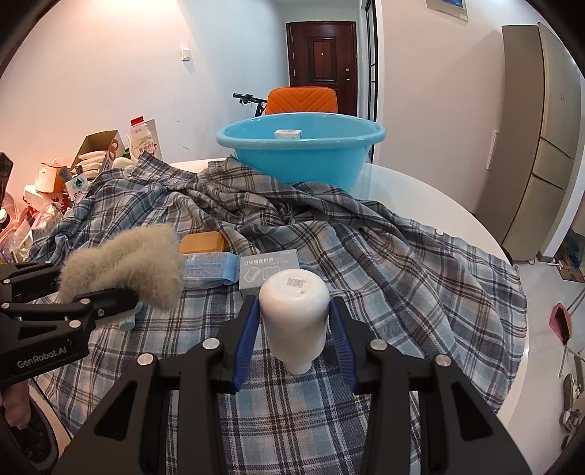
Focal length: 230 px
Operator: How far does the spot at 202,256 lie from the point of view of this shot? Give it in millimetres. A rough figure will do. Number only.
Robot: 250
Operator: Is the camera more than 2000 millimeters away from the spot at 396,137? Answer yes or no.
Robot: No.
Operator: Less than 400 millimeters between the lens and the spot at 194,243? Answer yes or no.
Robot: Yes.
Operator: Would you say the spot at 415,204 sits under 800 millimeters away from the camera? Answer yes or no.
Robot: Yes.
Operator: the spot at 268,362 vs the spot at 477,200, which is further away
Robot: spot at 477,200
